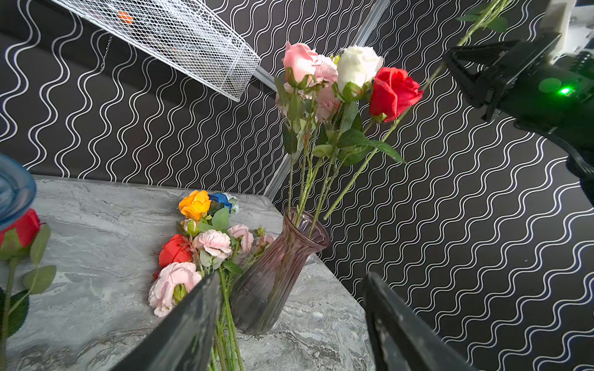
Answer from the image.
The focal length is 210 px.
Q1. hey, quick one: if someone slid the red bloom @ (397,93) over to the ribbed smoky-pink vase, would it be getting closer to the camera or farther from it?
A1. Farther

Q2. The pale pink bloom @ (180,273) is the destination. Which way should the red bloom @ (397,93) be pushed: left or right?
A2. Left

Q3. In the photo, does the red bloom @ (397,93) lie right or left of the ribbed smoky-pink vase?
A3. Right

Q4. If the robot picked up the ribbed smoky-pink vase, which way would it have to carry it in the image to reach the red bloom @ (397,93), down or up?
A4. Up

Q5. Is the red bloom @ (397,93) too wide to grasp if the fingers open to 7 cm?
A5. No

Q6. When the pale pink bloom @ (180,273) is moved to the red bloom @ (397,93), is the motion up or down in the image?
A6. Up

